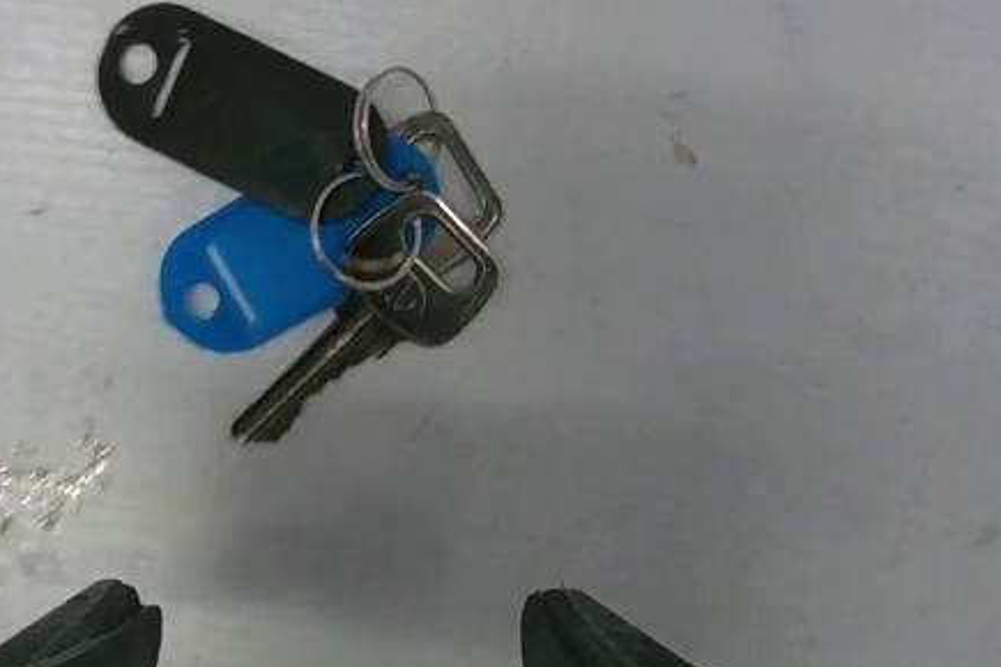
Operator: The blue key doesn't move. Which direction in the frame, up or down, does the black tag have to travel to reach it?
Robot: down
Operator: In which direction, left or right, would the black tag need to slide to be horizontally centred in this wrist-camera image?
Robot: right
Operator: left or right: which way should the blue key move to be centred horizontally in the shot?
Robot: right
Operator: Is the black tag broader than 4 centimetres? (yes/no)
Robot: no
